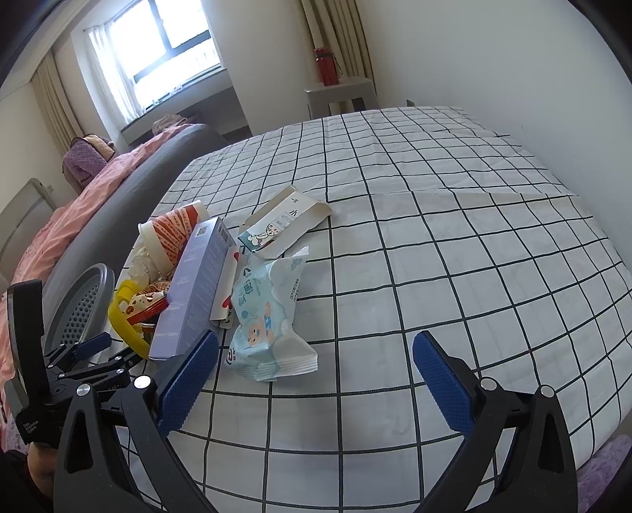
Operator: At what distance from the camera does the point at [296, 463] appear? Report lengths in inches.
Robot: 4.4 inches.
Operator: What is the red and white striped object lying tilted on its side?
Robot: A paper cup
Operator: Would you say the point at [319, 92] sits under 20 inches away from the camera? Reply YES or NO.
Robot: NO.
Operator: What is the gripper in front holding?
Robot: Nothing
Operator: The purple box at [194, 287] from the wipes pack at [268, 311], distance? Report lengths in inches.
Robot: 2.8 inches.
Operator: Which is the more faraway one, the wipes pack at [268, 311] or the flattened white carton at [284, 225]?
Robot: The flattened white carton.
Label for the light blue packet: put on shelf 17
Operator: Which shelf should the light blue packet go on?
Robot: The light blue packet should go on shelf 17.
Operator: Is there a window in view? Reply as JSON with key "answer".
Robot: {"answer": "yes"}
